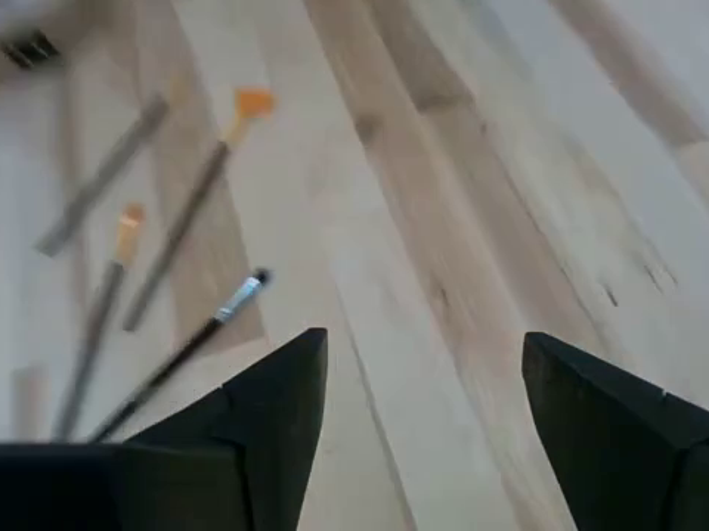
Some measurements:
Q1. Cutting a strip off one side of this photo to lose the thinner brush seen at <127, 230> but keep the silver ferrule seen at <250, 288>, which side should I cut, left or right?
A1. left

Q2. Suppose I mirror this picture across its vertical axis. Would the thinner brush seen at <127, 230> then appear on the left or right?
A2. right

